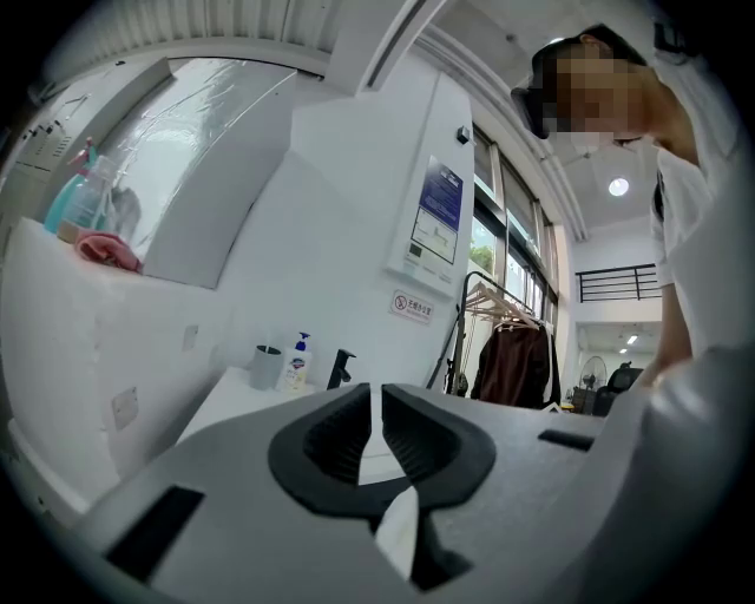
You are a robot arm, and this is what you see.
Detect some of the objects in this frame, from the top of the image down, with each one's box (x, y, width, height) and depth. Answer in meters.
- blue and white poster: [412, 156, 50, 108], 0.895 m
- black clothes rack: [426, 271, 107, 124], 0.871 m
- white no smoking sign: [389, 290, 45, 34], 0.837 m
- dark brown jacket: [471, 327, 89, 82], 1.077 m
- white soap dispenser bottle: [276, 331, 35, 62], 0.507 m
- gray cup: [250, 346, 32, 44], 0.451 m
- black faucet: [327, 349, 28, 40], 0.574 m

